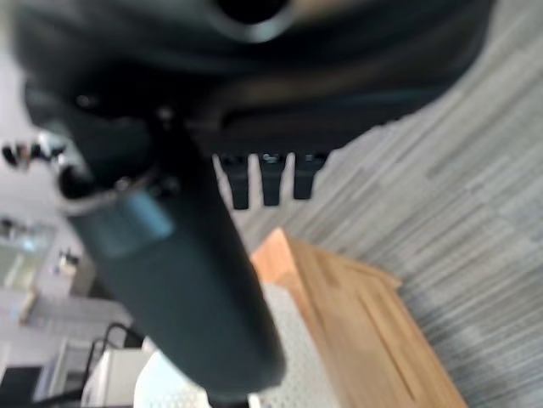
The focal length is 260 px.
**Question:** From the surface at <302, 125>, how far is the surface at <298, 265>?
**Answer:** 38.4 cm

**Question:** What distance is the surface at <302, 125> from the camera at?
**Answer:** 6.5 cm

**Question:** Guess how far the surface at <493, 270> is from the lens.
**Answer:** 59.3 cm

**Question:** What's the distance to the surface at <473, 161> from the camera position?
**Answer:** 68.5 cm

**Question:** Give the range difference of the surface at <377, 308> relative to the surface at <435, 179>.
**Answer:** -22.8 cm

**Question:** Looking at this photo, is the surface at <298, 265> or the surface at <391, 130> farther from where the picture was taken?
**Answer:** The surface at <391, 130>

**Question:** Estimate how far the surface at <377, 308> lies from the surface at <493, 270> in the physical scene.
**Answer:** 31.1 cm

